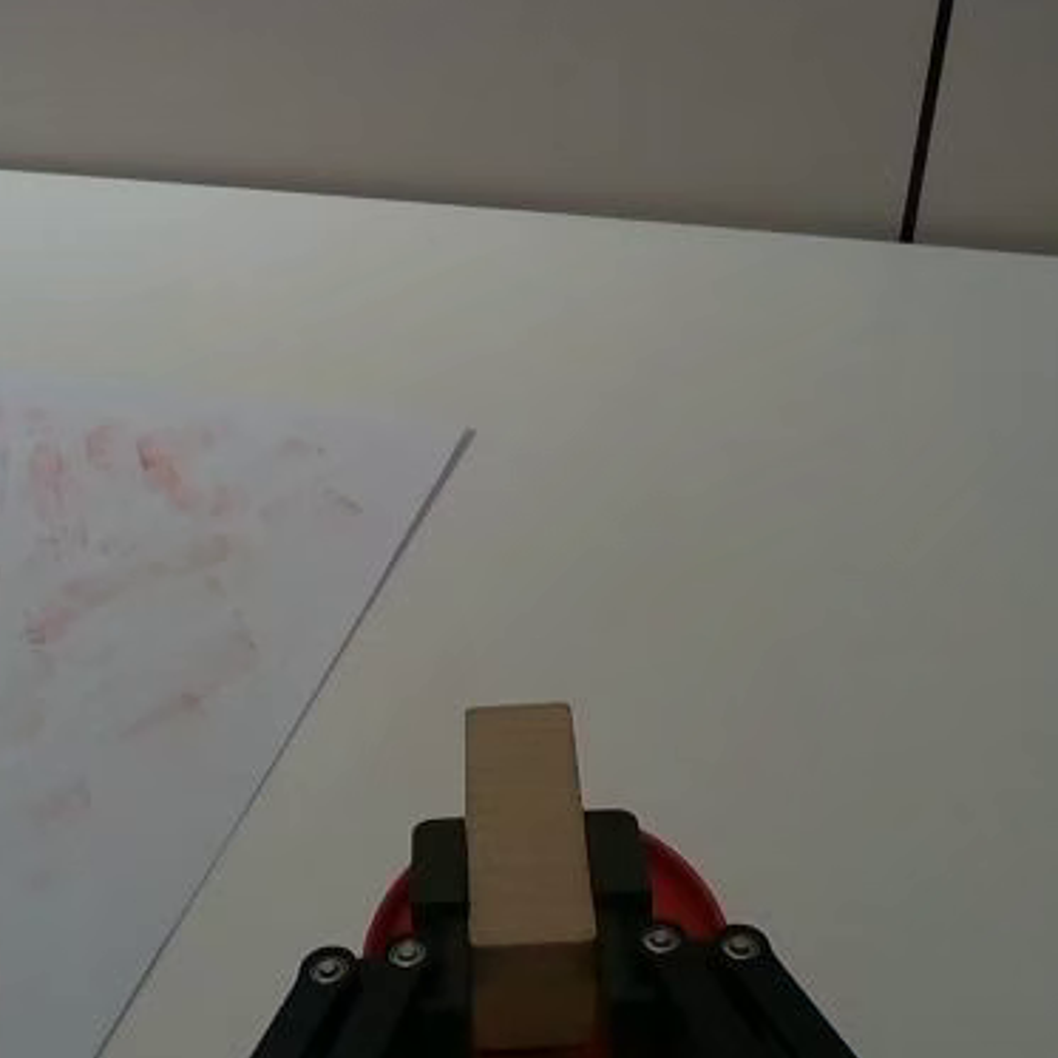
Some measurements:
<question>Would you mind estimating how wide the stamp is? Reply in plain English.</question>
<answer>Looks like 1.8 centimeters.</answer>
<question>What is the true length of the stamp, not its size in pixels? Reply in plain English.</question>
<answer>About 5.3 centimeters.</answer>
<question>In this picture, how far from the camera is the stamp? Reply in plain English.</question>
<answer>Maybe 16.6 centimeters.</answer>
